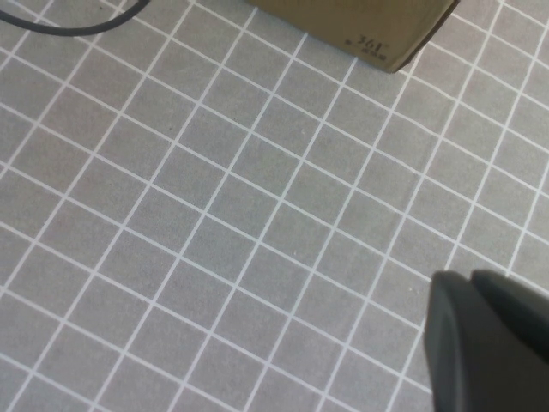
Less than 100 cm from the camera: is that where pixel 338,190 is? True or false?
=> True
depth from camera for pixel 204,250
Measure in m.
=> 0.391 m or so.
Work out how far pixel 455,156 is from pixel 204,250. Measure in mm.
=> Best guess: 226 mm.
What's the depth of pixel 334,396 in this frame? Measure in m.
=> That's 0.382 m.
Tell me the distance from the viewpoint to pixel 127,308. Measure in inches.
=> Looks like 14.7 in.
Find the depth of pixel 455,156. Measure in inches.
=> Approximately 17.4 in.
